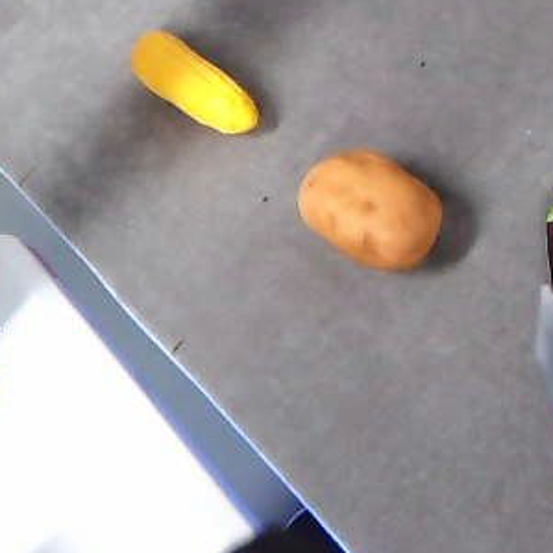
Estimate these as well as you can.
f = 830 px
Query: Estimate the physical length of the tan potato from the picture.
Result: 84 mm
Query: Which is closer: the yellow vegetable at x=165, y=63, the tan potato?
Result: the tan potato
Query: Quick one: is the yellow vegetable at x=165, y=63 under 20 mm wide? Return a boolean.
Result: false
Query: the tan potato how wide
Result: 57 mm
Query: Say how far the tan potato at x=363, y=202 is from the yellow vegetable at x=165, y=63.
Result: 219 mm
